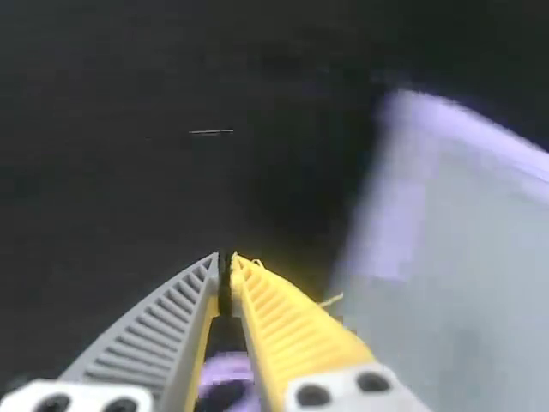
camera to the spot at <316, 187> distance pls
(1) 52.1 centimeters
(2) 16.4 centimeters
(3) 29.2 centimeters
(2)
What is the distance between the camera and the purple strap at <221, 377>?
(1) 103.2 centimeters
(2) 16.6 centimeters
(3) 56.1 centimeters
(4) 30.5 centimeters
(2)
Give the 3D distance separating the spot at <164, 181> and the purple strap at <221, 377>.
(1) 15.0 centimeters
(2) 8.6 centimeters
(2)
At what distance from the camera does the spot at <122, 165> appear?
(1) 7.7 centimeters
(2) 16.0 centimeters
(2)
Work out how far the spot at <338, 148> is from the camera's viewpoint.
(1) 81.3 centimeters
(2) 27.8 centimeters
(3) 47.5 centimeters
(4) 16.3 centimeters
(4)
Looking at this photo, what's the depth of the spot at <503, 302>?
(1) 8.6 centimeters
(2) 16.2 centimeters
(2)
